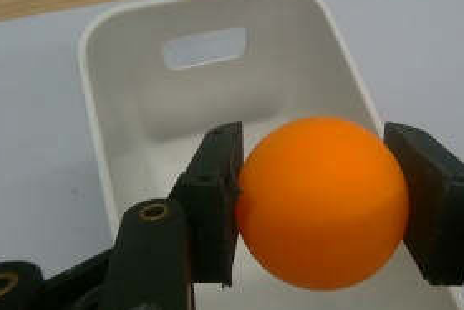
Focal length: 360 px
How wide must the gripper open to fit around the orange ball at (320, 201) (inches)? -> Best guess: 1.7 inches.
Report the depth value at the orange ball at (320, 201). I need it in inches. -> I'd say 3.2 inches.
